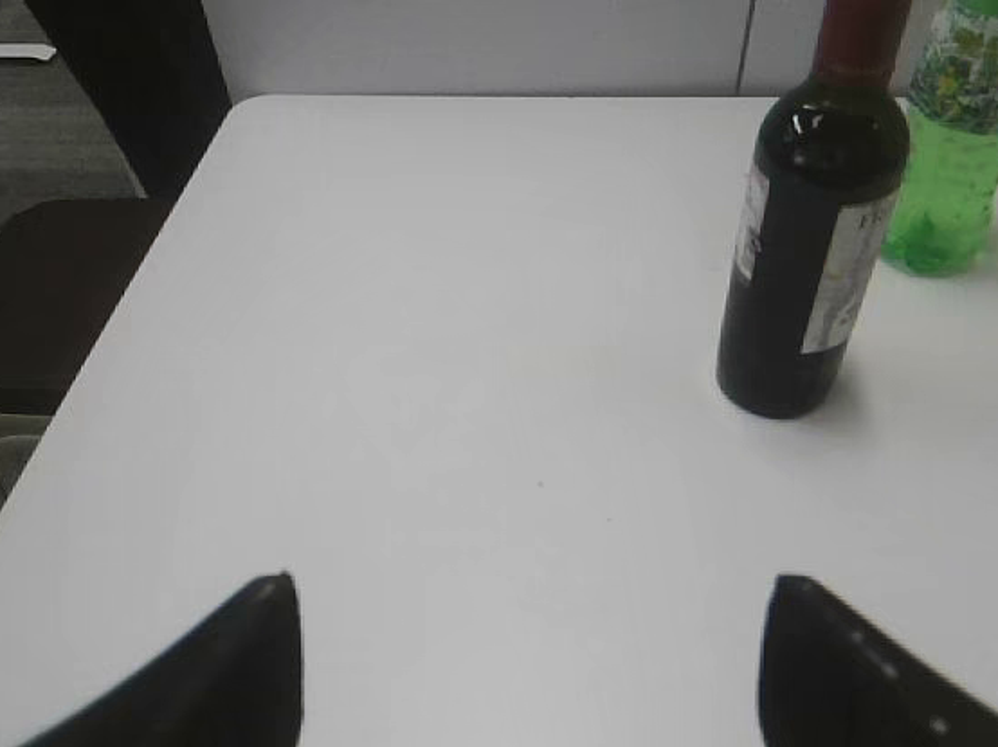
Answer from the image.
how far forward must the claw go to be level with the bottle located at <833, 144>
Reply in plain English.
The fingertips would come level with the bottle located at <833, 144> after a forward move of 24.3 cm.
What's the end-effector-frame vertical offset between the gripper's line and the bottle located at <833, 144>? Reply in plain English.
The end-effector-frame vertical offset from the gripper line to the bottle located at <833, 144> comes out to 4.7 cm up.
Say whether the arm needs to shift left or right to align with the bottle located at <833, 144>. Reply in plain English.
Relative to my fingers, the bottle located at <833, 144> is on my right.
